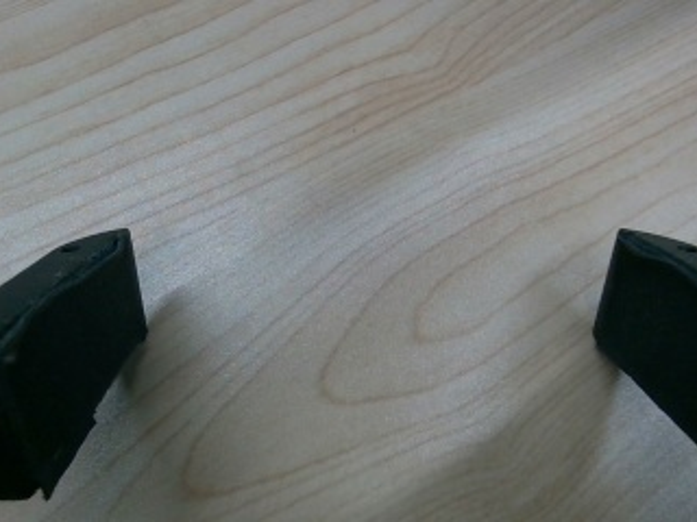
Of point (661, 205) and point (643, 429), the one farther from the camera is point (661, 205).
When point (680, 279) and point (22, 131) are compared by camera distance, the farther is point (22, 131).
Between point (578, 225) and point (665, 277), the lens is nearest to point (665, 277).
In this image, the depth of point (436, 218) is roughly 124 millimetres.
